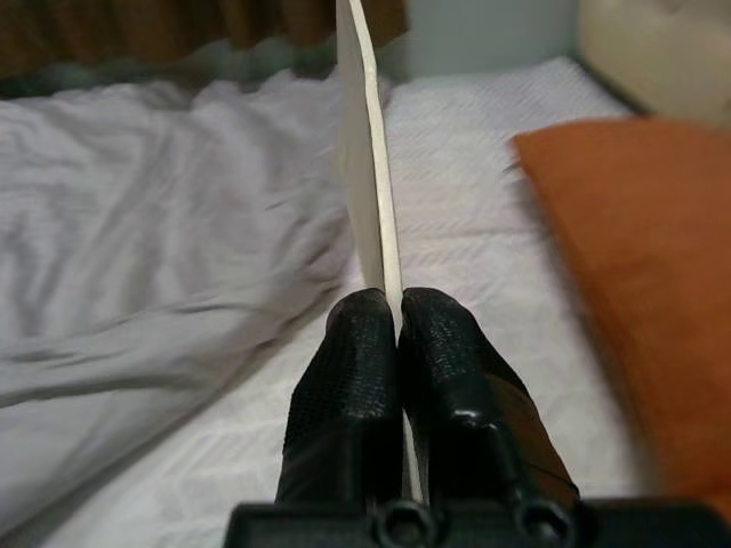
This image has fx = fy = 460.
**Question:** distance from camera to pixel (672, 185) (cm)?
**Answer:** 39.6 cm

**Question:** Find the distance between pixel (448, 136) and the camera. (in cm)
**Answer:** 77.3 cm

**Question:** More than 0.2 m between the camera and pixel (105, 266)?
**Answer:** Yes

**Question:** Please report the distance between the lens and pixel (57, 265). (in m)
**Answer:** 0.567 m

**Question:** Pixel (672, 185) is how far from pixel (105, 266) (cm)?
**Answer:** 59.9 cm

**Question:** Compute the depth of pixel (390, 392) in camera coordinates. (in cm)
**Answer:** 6.7 cm

